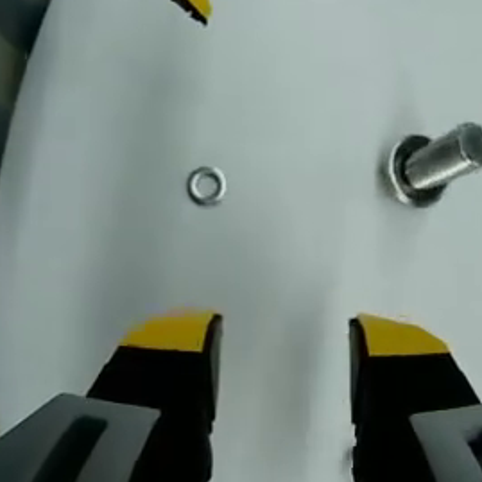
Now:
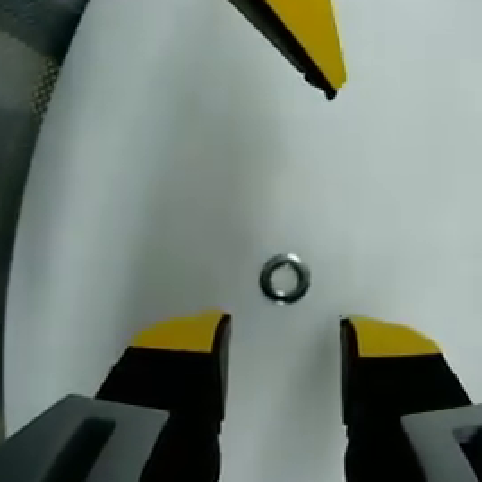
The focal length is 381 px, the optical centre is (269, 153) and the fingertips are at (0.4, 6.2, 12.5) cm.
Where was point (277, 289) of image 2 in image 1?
[197, 191]
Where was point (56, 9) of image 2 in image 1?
[26, 5]
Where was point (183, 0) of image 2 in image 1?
out of view
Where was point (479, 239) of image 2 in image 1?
[365, 150]
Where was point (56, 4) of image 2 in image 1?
[26, 0]
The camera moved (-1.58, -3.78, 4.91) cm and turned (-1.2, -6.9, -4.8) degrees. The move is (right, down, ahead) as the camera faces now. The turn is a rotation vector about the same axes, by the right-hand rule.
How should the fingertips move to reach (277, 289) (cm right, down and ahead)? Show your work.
In image 1: (197, 191)
Lens distortion: small
With the camera's turn undone = (197, 191) rotated by (1.2, 6.9, 4.8) degrees = (241, 178)
Shift in y = 178 − 289 = -111 px
Pixels from centre = 178 − 153 = 25 px
Depth = (focal length × move down − pixels from centre × move ahead) / shift = (381 × (-3.78) − 25 × 4.91) / (-111) = (-1440.18 − 122.75) / (-111) = -1562.93 / (-111) = 14.1 cm
Right of the camera ≈ 0.3 cm
Down from the camera ≈ 5.2 cm
From the fingertips = (right, down, depth) − fingertips = (0.3, 5.2, 14.1) − (0.4, 6.2, 12.5) = (-0.1, -1.0, 1.6) cm
If I closed now, would that point be between the fingertips? no
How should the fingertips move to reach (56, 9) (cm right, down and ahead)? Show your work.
In image 1: (26, 5)
Lens distortion: too large to triangulate
Depth ≈ 16.3 cm
Right of the camera ≈ -10.9 cm
Down from the camera ≈ -7.4 cm
From the fingertips = (right, down, depth) − fingertips = (-10.9, -7.4, 16.3) − (0.4, 6.2, 12.5) = (-11.3, -13.6, 3.8) cm
If I closed now, would that point be between the fingertips? no
